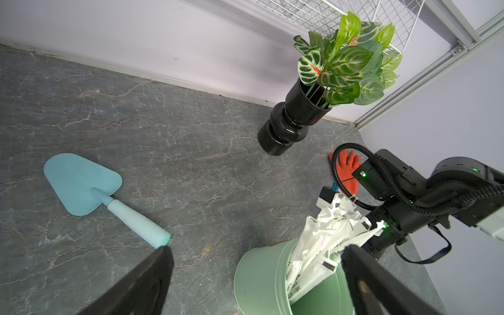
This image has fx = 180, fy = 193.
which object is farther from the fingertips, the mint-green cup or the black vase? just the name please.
The black vase.

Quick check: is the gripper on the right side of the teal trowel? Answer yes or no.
Yes.

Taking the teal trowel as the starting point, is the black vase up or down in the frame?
Up.

